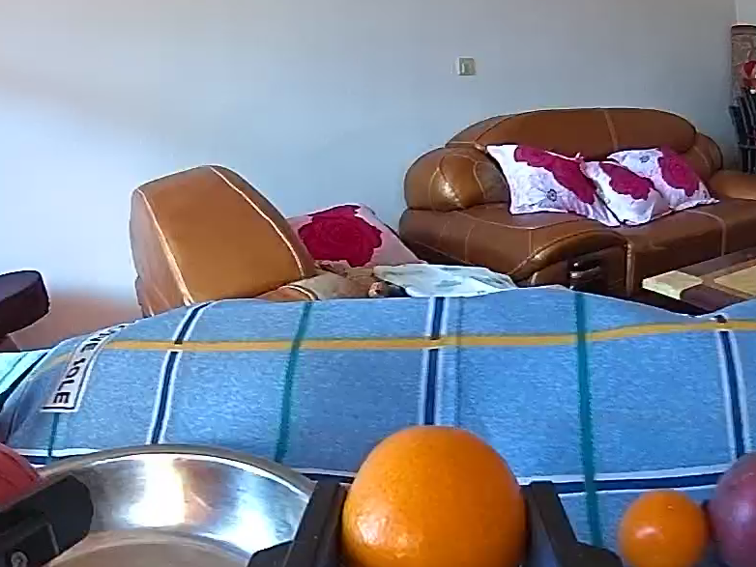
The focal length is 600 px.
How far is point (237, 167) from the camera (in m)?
2.289
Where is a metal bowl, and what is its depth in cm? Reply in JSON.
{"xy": [178, 515], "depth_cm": 25.9}
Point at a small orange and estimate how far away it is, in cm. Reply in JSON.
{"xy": [435, 506], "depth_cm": 9.9}
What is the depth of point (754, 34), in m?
3.478
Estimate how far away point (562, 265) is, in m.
2.021
